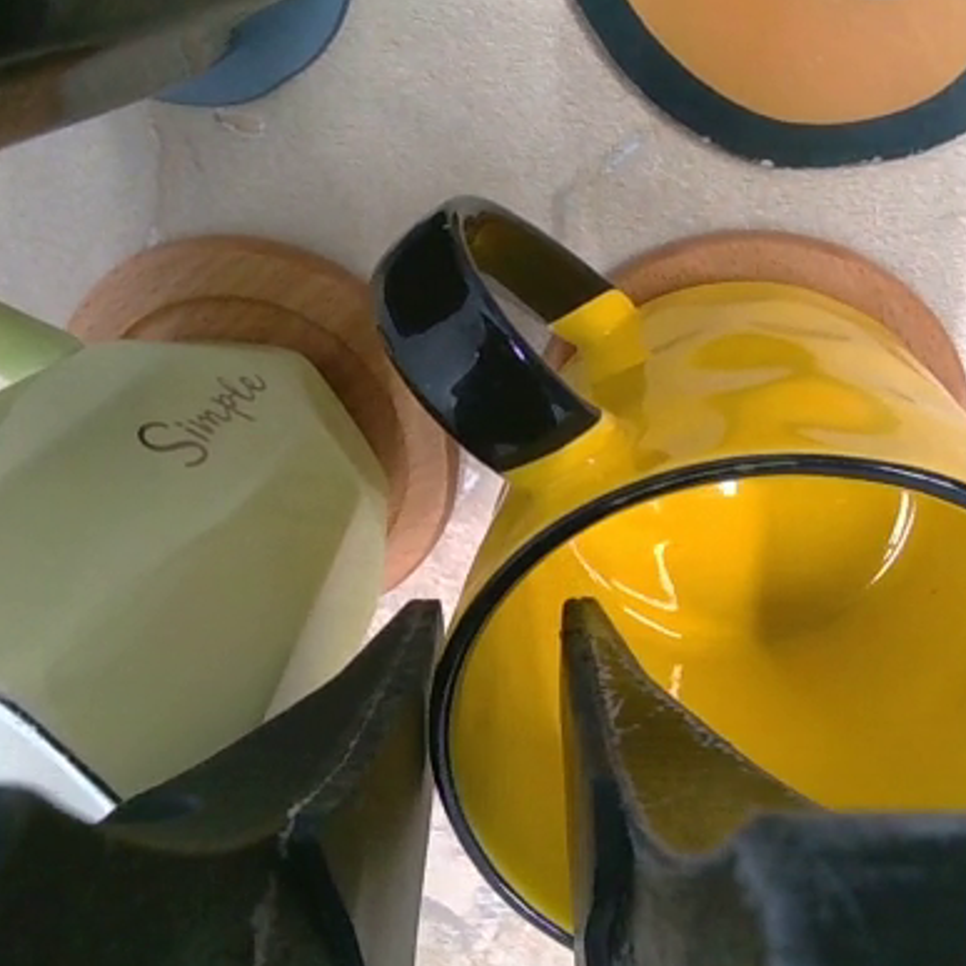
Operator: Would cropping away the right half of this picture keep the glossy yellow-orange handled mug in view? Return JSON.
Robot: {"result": "no"}
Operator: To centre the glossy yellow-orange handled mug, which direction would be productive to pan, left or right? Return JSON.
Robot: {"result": "right"}
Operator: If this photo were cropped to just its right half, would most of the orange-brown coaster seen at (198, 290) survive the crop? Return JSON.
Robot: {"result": "no"}
